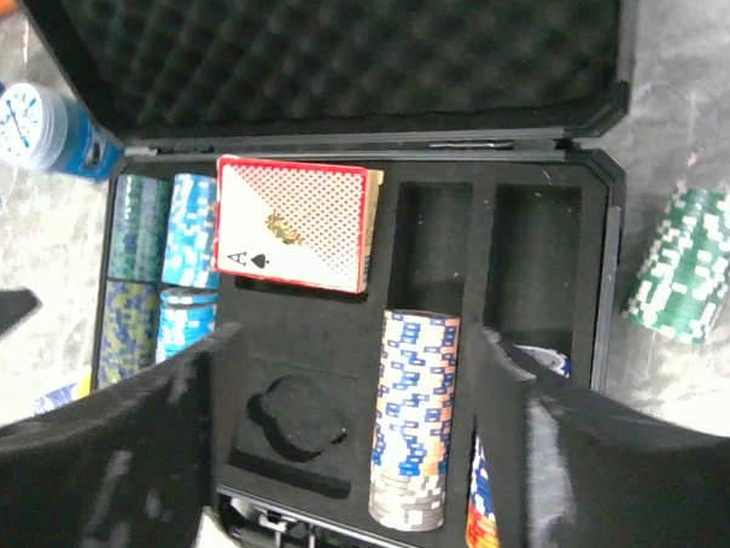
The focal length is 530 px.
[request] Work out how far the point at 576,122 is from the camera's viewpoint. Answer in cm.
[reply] approximately 23.6 cm
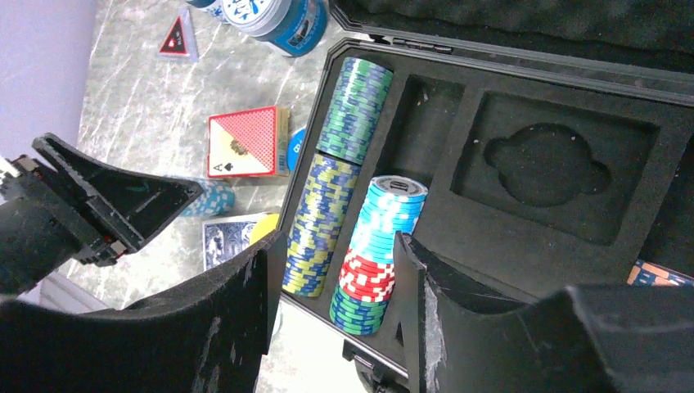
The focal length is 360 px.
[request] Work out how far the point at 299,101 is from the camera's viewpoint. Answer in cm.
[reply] approximately 34.6 cm
